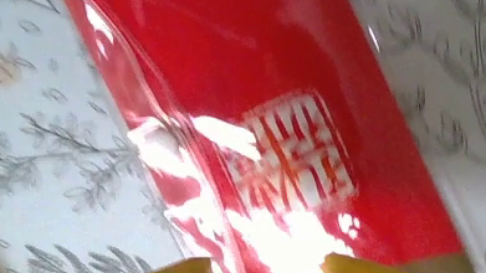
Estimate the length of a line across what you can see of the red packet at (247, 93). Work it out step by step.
True size ≈ 7.9 cm
Edge pixels: (136, 145), (366, 39)
Size in the image = √((366 − 136)² + (145 − 39)²) = 253 px
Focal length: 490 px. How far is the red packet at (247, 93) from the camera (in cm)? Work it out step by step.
Depth = focal length × true size ÷ size in the image = 490 × 7.9 ÷ 253 = 15.3 cm
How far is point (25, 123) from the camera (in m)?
0.159
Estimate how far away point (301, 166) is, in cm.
14.6
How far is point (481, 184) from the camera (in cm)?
14.9
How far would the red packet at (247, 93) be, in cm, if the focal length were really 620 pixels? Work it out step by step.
Depth = focal length × true size ÷ size in the image = 620 × 7.9 ÷ 253 = 19.4 cm
